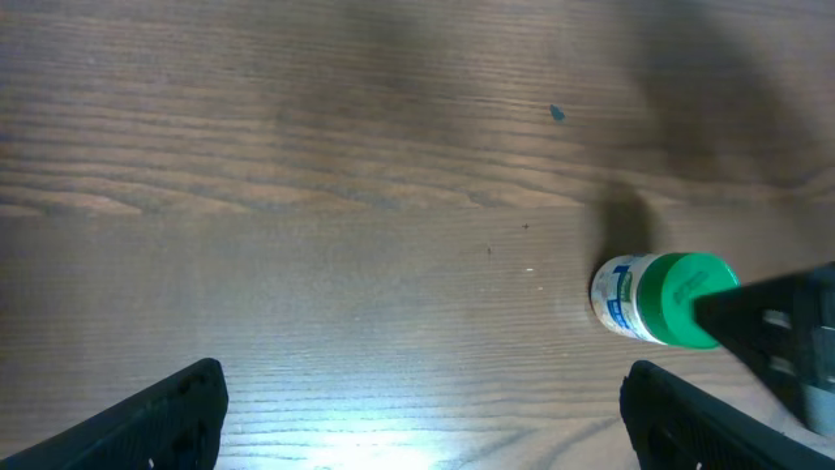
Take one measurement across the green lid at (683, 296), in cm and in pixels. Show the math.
Real size ≈ 6.3 cm
Edges: (668, 342), (699, 253)
Apparent size = √((699 - 668)² + (342 - 253)²) = 94 px
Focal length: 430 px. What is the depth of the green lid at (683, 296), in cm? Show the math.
Depth = focal length × real size / apparent size = 430 × 6.3 / 94 = 28.8 cm
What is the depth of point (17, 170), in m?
0.28
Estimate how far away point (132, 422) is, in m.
0.07
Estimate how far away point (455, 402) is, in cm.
32.8
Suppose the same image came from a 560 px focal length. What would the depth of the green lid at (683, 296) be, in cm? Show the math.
Depth = focal length × real size / apparent size = 560 × 6.3 / 94 = 37.5 cm
